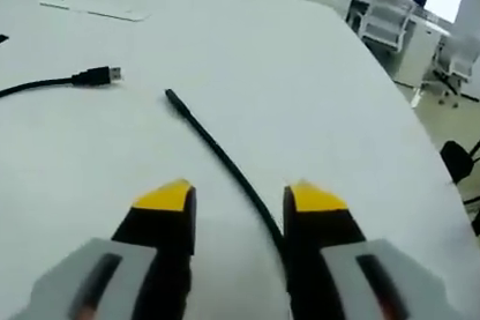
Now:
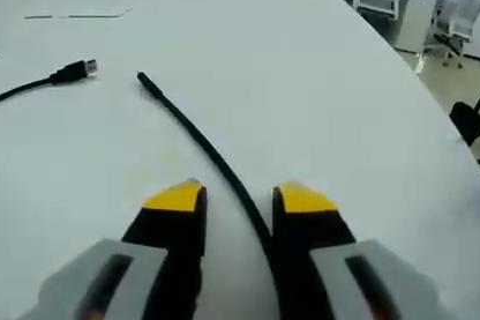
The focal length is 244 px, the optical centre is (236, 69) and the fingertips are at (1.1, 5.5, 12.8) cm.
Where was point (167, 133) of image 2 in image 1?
[188, 150]
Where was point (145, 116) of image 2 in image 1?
[166, 129]
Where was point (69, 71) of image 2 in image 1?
[92, 74]
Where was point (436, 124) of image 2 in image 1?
[427, 160]
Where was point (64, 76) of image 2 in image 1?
[86, 79]
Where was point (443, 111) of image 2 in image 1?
[434, 148]
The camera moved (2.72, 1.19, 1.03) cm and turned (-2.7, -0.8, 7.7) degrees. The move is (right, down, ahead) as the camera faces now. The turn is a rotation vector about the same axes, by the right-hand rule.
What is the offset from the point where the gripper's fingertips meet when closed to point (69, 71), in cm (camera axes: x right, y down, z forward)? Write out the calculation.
Match in image 1: (92, 74)
Lens distortion: too large to triangulate
Depth by eye ≈ 19.5 cm
Right of the camera ≈ -16.1 cm
Down from the camera ≈ 0.2 cm
Offset = (right, down, depth) − fingertips = (-16.1, 0.2, 19.5) − (1.1, 5.5, 12.8) = (-17.2, -5.3, 6.7) cm
Between the fingers? no
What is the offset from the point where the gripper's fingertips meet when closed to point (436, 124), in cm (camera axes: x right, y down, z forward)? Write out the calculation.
Match in image 1: (427, 160)
Lens distortion: too large to triangulate
Depth by eye ≈ 16.7 cm
Right of the camera ≈ 18.8 cm
Down from the camera ≈ 5.1 cm
Offset = (right, down, depth) − fingertips = (18.8, 5.1, 16.7) − (1.1, 5.5, 12.8) = (17.7, -0.4, 3.9) cm
Between the fingers? no
